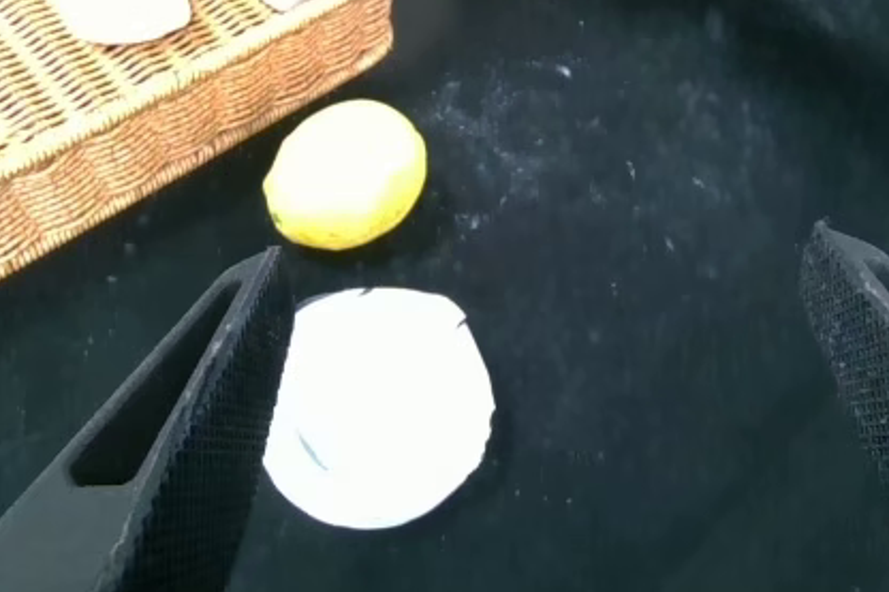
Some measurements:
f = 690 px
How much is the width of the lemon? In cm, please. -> 7.9 cm
